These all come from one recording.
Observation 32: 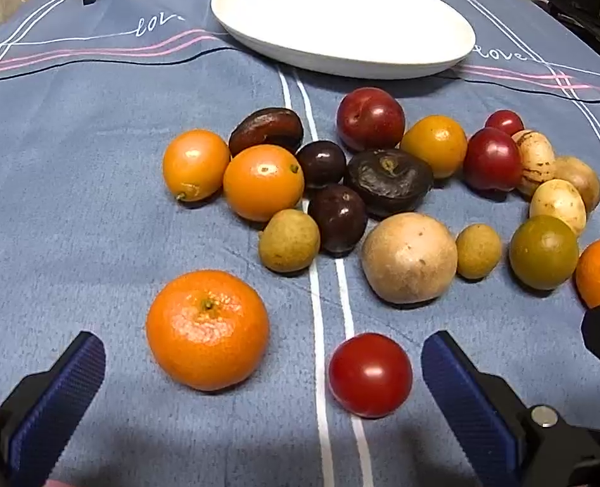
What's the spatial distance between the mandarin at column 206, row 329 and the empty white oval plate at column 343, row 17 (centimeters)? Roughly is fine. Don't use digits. Thirty-six centimetres.
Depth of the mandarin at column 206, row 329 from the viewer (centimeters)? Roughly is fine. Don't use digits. Twelve centimetres.
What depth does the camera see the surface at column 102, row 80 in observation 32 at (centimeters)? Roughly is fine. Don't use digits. Twenty-seven centimetres.
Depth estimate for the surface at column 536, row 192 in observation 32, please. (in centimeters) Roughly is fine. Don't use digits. Twenty centimetres.
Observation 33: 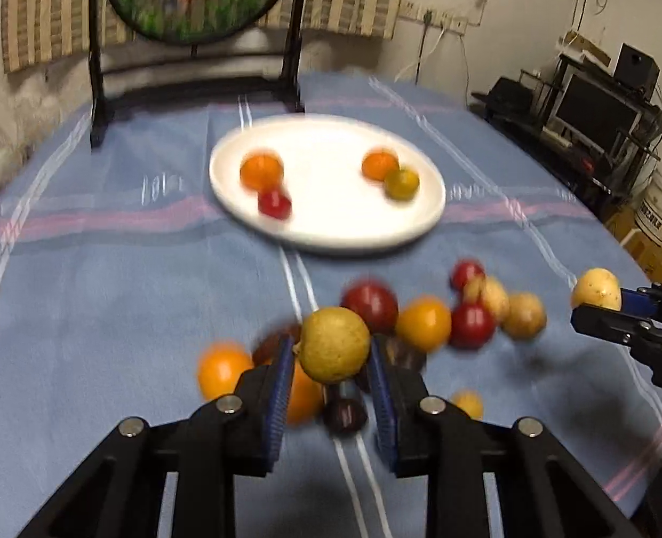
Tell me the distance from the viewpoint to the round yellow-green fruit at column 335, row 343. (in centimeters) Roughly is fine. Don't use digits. Eleven centimetres.
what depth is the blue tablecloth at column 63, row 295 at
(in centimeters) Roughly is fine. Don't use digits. Twenty-one centimetres.
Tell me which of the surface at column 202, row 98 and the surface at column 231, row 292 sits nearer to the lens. The surface at column 231, row 292.
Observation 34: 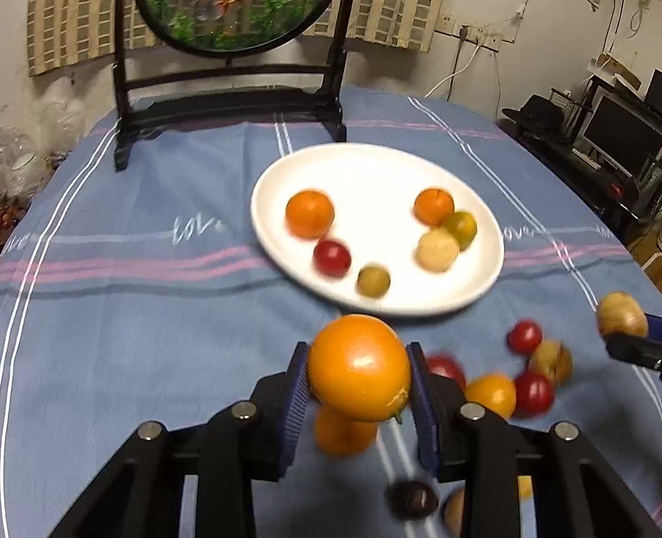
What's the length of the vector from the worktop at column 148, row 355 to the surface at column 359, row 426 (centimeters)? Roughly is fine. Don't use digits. Sixteen centimetres.
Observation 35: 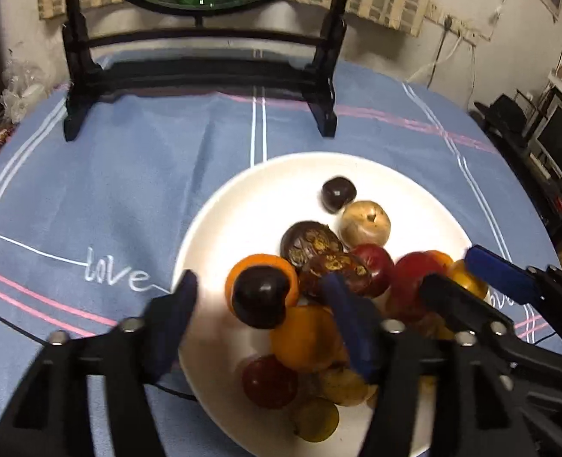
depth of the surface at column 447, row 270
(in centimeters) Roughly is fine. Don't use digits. Sixteen centimetres.
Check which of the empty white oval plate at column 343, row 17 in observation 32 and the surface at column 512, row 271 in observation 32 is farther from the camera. The empty white oval plate at column 343, row 17 in observation 32.
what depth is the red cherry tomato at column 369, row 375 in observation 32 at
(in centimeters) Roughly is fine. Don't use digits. Thirteen centimetres.
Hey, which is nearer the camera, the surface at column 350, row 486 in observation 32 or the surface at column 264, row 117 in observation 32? The surface at column 350, row 486 in observation 32.
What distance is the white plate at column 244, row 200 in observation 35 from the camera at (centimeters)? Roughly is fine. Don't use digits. Twenty centimetres.
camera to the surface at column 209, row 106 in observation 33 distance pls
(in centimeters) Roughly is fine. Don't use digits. Forty-nine centimetres.
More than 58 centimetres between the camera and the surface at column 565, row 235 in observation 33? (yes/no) No.
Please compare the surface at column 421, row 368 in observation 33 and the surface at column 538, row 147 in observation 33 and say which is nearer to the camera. The surface at column 421, row 368 in observation 33.
